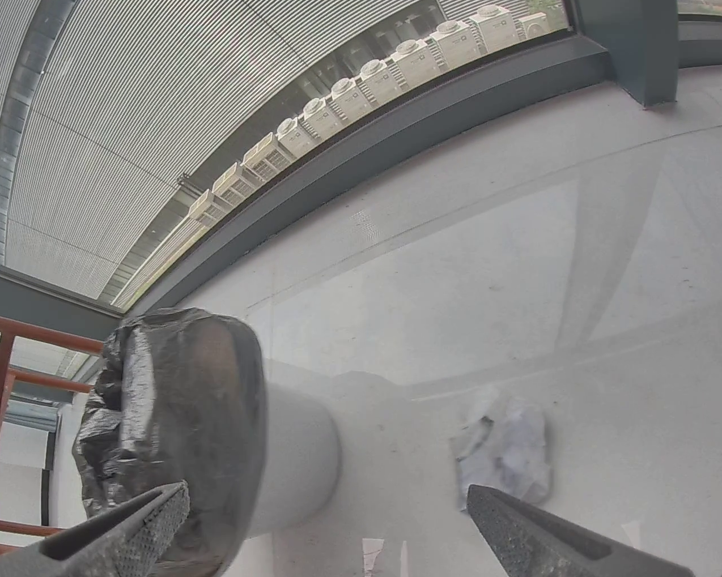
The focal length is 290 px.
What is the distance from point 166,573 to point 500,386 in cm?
31.6

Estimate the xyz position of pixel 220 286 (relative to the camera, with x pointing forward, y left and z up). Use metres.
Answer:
(0.618, 0.312, 0.012)

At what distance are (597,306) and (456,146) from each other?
291 millimetres

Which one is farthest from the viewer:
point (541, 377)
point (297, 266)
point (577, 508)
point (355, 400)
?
point (297, 266)

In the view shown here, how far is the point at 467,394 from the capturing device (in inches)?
10.85

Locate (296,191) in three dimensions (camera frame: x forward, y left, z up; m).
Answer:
(0.503, 0.108, 0.170)

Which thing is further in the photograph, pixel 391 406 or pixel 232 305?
pixel 232 305

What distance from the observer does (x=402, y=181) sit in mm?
450

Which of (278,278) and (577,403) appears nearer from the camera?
(577,403)

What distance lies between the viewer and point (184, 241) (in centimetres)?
66.9

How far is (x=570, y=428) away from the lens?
20.9 centimetres

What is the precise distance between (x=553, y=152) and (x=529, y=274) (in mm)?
174

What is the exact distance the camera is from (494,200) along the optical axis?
35.0 cm

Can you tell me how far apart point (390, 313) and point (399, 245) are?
0.10 metres

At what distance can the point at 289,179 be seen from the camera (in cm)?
53.9

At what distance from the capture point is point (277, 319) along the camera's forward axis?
1.549 ft

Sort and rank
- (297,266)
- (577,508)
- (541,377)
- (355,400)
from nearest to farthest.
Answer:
(577,508) → (541,377) → (355,400) → (297,266)

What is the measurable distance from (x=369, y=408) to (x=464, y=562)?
0.19 m

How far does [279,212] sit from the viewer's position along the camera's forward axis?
53.0cm

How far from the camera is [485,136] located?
39.5 centimetres

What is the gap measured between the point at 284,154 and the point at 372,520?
587 mm

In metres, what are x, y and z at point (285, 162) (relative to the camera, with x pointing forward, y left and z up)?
(0.537, 0.136, 0.242)
